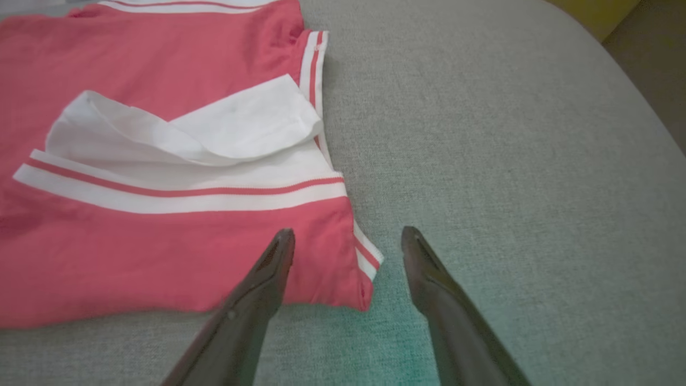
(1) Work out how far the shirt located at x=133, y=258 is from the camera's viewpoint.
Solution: 11.6 centimeters
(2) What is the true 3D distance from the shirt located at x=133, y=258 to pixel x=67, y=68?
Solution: 16.3 centimeters
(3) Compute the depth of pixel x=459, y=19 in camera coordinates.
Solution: 22.4 centimeters
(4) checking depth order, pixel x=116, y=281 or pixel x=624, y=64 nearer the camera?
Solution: pixel x=116, y=281
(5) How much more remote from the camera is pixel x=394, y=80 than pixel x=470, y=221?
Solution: 3.8 centimeters
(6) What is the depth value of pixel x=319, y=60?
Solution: 16.9 centimeters
